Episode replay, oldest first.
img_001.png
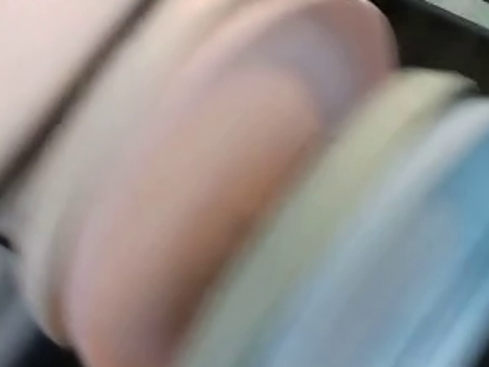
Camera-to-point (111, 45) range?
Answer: It's 47.7 cm away.
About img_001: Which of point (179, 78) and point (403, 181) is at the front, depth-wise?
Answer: Point (403, 181) is closest.
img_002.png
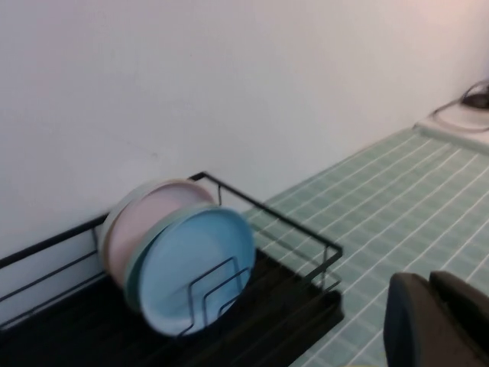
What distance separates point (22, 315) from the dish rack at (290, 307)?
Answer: 37.4 cm
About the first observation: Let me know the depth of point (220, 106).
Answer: Depth: 39.3 cm.
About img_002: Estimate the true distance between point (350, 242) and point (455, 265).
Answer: 16.8 cm
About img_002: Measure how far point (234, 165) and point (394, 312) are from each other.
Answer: My estimate is 75.9 cm.
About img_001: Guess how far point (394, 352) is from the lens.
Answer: It's 42.3 cm away.
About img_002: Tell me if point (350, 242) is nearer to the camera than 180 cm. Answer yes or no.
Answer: Yes
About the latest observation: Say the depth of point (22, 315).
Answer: 65.2 cm.
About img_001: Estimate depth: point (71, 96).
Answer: The depth is 47.2 cm.
